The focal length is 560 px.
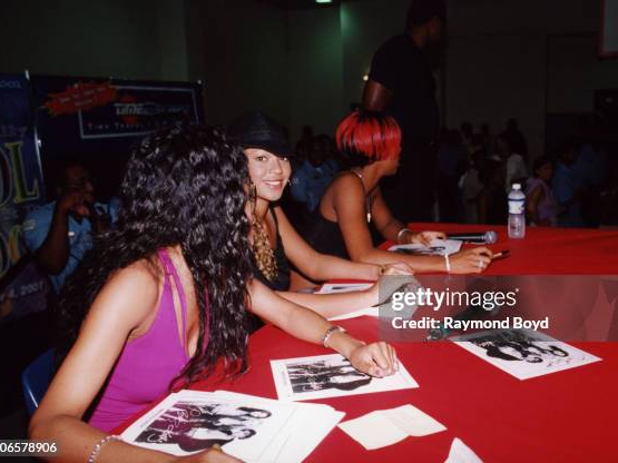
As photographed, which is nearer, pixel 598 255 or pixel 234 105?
pixel 598 255

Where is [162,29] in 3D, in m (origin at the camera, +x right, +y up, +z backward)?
(-1.72, 2.36, -6.62)

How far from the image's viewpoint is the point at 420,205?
3.40m

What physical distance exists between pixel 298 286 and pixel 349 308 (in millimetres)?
802

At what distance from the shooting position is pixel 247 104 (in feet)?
27.7

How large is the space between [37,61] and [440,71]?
20.4 feet

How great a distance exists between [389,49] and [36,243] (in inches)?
88.7

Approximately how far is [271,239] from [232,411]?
3.73 ft

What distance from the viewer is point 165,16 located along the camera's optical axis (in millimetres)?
6612

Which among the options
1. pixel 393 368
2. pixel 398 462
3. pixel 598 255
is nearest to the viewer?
pixel 398 462

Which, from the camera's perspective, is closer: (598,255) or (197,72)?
(598,255)

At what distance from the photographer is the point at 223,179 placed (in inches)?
48.4

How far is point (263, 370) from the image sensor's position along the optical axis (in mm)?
1269

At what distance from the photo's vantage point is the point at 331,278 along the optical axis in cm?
209

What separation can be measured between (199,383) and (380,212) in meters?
1.78

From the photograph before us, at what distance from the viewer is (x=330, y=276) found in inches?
82.7

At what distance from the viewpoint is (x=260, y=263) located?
1.96 meters

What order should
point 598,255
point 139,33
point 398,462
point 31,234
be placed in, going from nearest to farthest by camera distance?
point 398,462, point 598,255, point 31,234, point 139,33

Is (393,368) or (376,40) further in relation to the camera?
(376,40)

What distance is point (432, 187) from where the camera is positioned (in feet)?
11.7

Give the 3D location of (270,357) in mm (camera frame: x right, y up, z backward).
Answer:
(-93, -301, -1343)

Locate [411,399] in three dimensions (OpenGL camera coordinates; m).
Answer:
(0.20, -0.33, -1.10)

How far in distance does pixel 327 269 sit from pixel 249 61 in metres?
6.99
